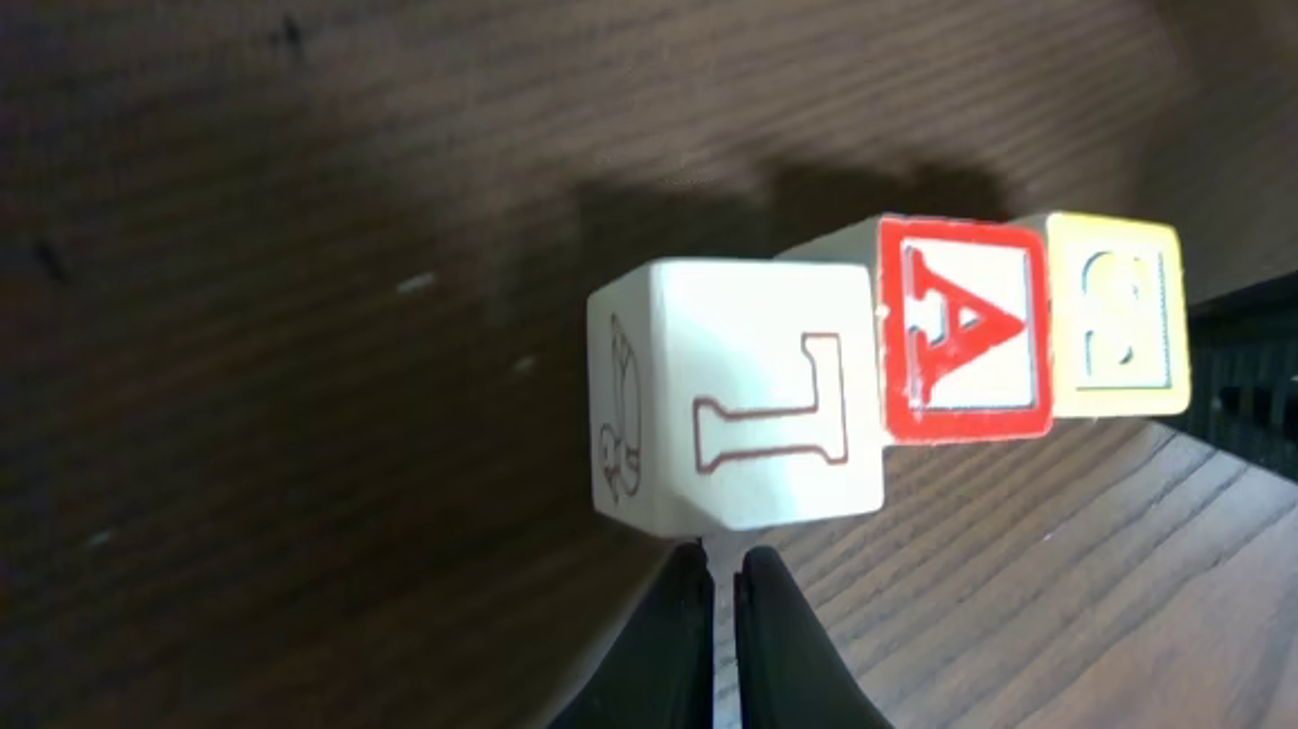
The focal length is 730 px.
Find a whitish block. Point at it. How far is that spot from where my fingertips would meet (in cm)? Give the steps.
Where the fingertips would meet: at (717, 584), depth: about 9.5 cm
Whitish block: at (1116, 277), depth: about 11.2 cm
Forward = object depth - fingertip depth = 11.2 - 9.5 = 1.7 cm
Right of the fingertips: about 6.1 cm
Down from the fingertips: about -4.1 cm
Straight-line distance = sqrt(forward^2 + right^2 + down^2) = sqrt(1.7^2 + 6.1^2 + (-4.1)^2) = 7.5 cm
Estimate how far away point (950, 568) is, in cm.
13.1
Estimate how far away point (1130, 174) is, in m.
0.16
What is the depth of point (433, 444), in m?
0.10
